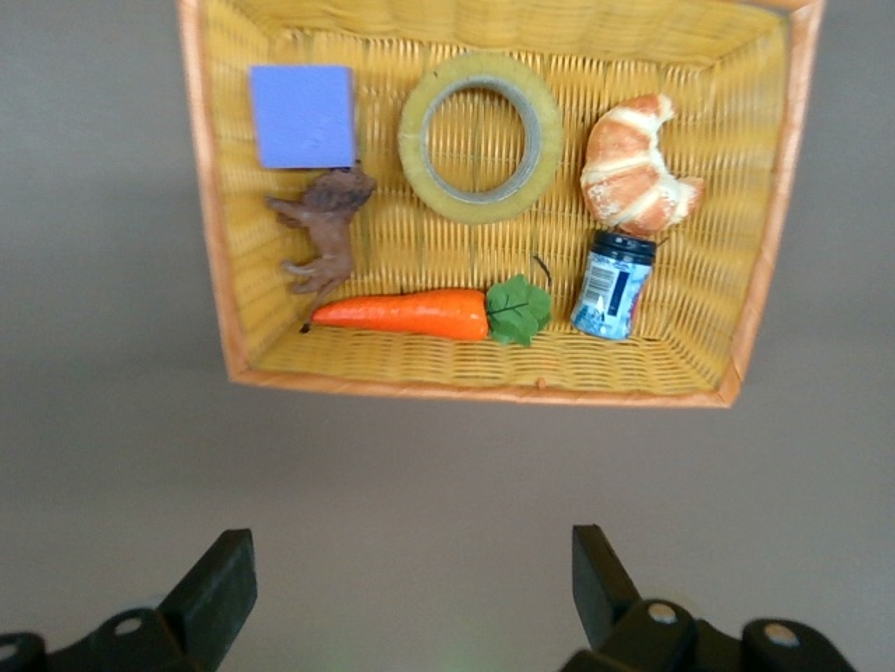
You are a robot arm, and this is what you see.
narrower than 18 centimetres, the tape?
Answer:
yes
